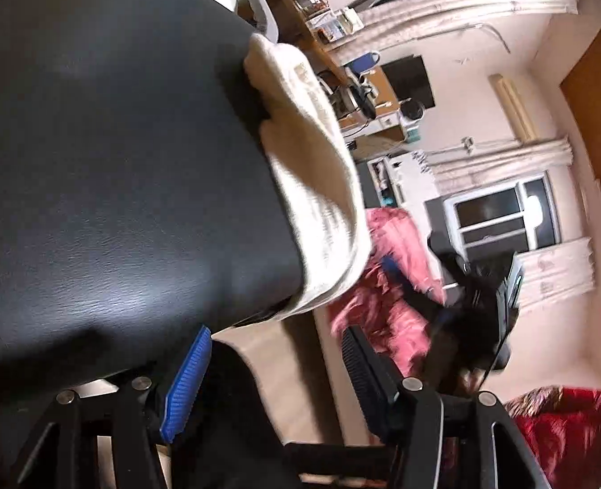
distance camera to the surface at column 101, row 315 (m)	0.142
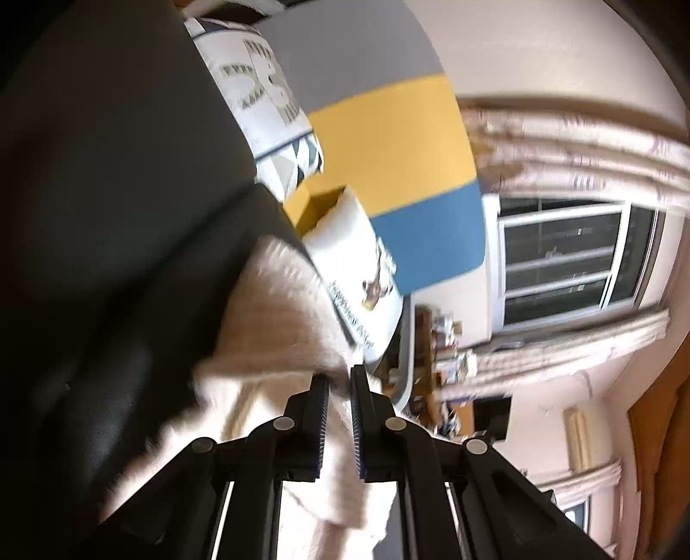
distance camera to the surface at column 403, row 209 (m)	0.792
